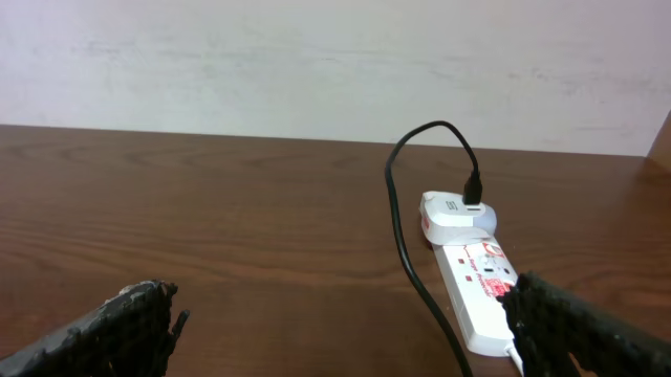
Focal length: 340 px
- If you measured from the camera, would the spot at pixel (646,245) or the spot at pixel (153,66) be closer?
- The spot at pixel (646,245)
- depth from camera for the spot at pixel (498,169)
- About 54.8 centimeters
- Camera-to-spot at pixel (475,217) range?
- About 33.4 centimeters
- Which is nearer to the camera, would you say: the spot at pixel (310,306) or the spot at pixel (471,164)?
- The spot at pixel (310,306)
